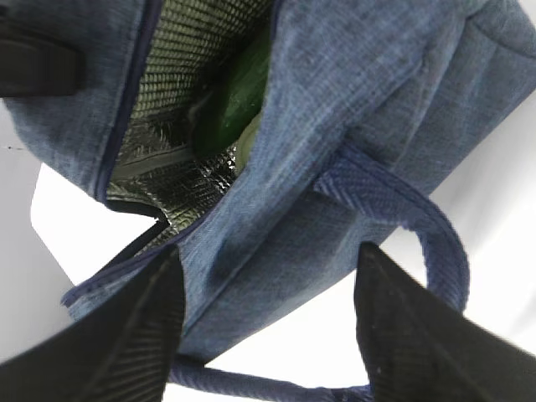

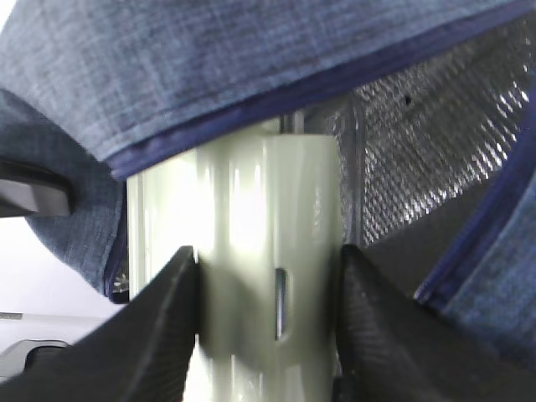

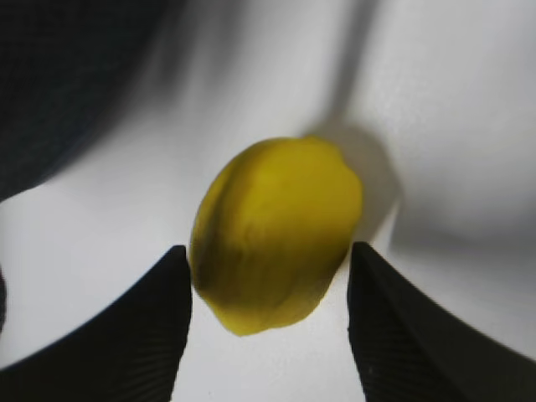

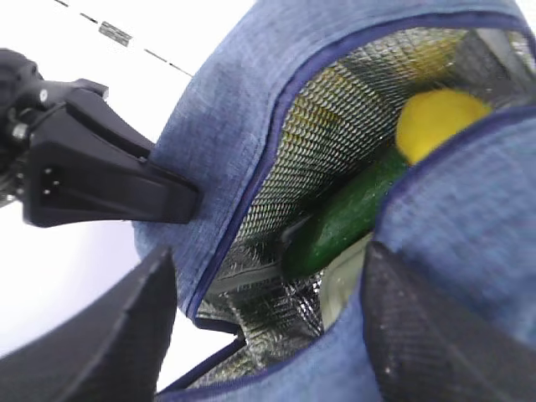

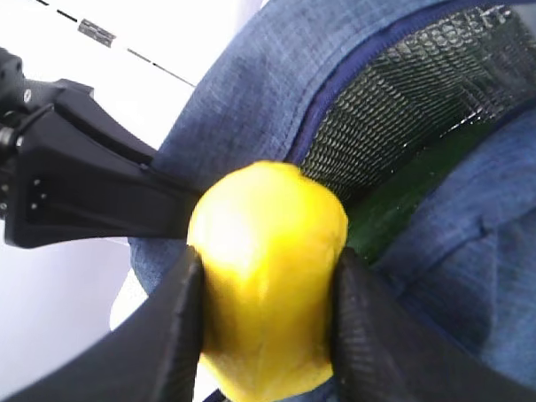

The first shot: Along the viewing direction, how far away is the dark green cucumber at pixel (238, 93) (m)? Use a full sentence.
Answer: The dark green cucumber at pixel (238, 93) sits about 0.249 m away.
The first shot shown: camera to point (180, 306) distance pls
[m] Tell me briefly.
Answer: Roughly 0.114 m.
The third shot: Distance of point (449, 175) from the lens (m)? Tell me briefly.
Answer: The camera is 0.127 m from point (449, 175).
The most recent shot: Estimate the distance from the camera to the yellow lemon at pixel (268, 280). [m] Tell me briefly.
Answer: Estimated at 0.096 m.
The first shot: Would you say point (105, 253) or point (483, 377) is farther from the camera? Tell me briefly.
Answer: Point (105, 253).
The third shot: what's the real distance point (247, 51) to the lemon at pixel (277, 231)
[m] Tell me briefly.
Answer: Around 0.080 m, point to point.
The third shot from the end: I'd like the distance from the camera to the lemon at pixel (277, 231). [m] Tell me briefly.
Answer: Roughly 0.107 m from the viewpoint.
